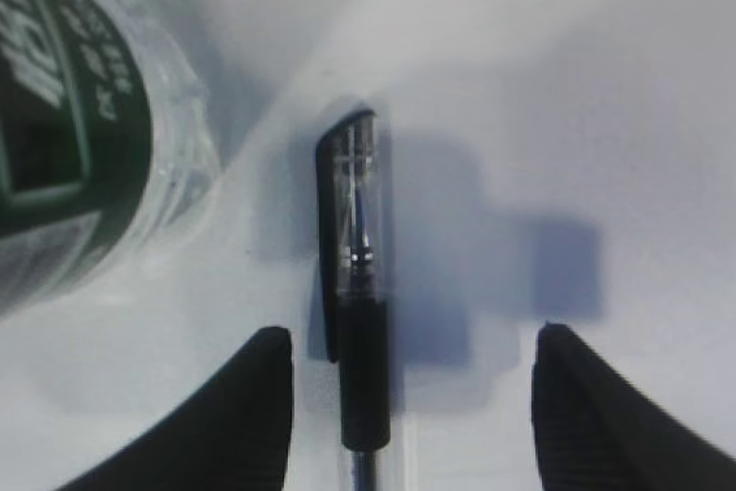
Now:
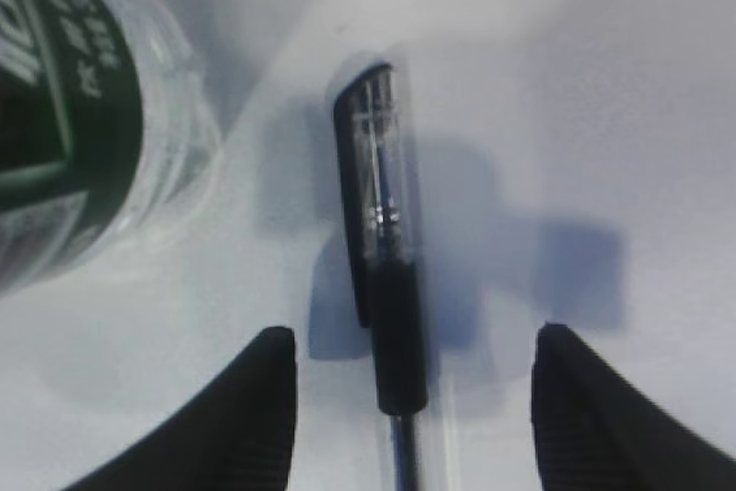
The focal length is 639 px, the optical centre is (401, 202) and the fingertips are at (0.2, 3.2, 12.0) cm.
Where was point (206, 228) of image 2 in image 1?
[201, 253]
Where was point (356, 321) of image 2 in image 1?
[325, 354]
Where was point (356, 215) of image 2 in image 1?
[332, 252]
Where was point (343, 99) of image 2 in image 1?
[327, 139]
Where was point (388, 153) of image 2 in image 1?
[366, 194]
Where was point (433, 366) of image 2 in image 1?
[397, 402]
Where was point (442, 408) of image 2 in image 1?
[403, 440]
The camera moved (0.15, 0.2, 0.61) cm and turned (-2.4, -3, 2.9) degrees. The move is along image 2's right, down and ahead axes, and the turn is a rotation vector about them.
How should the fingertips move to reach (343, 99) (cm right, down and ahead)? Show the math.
In image 1: (327, 139)
Lens distortion: small
Without the rotation = (327, 139) rotated by (2.4, 3, -2.9) degrees = (357, 115)
Parallax in y = 115 − 99 = 16 px
Pixels from centre = 115 − 202 = -87 px
Depth = (focal length × move down − pixels from centre × move ahead) / parallax = (639 × 0.2 − (-87) × 0.61) / 16 = (127.8 − (-53.07)) / 16 = 180.87 / 16 = 11.3 cm
Right of the camera = (x − centre x) × depth / focal length = (343 − 401) × 11.3 / 639 = -1.0 cm
Down from the camera = (y − centre y) × depth / focal length = (99 − 202) × 11.3 / 639 = -1.8 cm
Offset = (right, down, depth) − fingertips = (-1.0, -1.8, 11.3) − (0.2, 3.2, 12.0) = (-1.2, -5.0, -0.7) cm
If I closed now, would that point be between the fingertips? no
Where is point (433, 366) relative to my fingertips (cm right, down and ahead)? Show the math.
In image 1: (397, 402)
Lens distortion: small
Without the rotation = (397, 402) rotated by (2.4, 3, -2.9) degrees = (440, 372)
Parallax in x = 440 − 433 = 7 px, too small to triangulate
Depth ≈ 13.0 cm
Right of the camera = (x − centre x) × depth / focal length = (433 − 401) × 13.0 / 639 = 0.7 cm
Down from the camera = (y − centre y) × depth / focal length = (366 − 202) × 13.0 / 639 = 3.3 cm
Offset = (right, down, depth) − fingertips = (0.7, 3.3, 13.0) − (0.2, 3.2, 12.0) = (0.5, 0.1, 1.0) cm
If I closed now, would that point be between the fingertips? maybe
